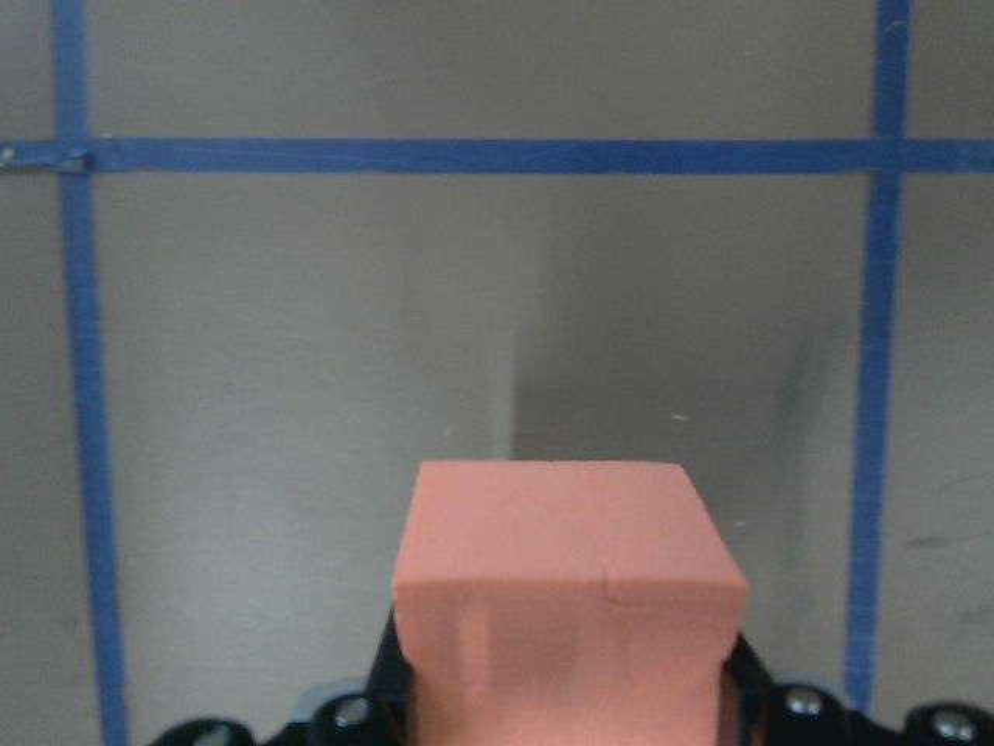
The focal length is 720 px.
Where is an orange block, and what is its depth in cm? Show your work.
Pixel: (570, 591)
Edge pixels: (395, 603), (743, 603)
Apparent span = 743 − 395 = 348 px
Actual span ≈ 6.1 cm
Depth = focal length × actual span ÷ apparent span = 720 × 6.1 ÷ 348 = 12.6 cm
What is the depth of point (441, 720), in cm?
13.2
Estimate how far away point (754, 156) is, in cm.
21.3
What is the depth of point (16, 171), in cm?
21.6
